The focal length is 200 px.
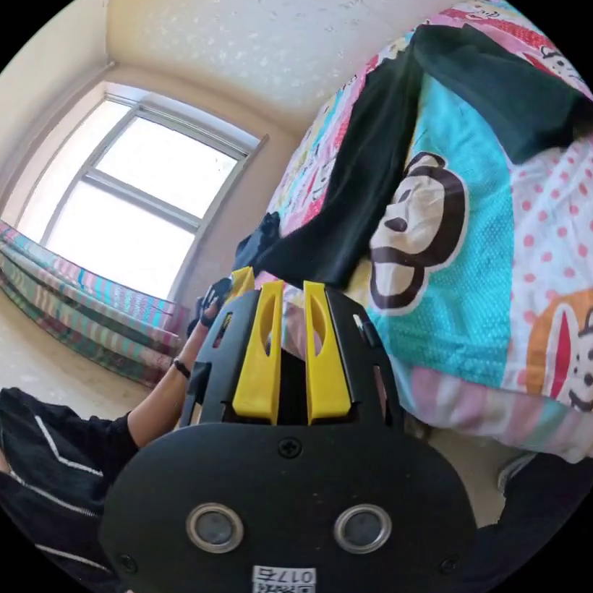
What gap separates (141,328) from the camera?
3.354 feet

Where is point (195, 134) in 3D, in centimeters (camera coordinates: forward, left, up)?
(143.1, 96.5, 156.2)

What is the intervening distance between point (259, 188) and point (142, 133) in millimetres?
1417

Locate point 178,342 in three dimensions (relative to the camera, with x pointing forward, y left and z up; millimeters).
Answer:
(1111, 726, -288)

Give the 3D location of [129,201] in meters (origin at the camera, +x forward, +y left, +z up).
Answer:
(1.237, 1.401, 0.796)

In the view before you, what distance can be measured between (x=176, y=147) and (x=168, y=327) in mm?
1651

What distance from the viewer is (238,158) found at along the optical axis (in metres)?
1.62

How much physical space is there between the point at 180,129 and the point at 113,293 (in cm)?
165.1

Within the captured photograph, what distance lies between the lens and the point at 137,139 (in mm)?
1211

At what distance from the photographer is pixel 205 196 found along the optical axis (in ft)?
5.06

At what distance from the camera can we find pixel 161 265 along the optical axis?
137.8 cm

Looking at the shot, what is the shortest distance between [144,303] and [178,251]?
1.735 feet

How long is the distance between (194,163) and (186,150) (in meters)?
0.17

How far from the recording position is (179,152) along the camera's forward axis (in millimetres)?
1414

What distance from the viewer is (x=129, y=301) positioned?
107.5cm

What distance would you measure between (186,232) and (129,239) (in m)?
0.50

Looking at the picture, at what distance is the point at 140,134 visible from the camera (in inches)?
47.88

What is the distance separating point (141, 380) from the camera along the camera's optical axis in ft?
3.42
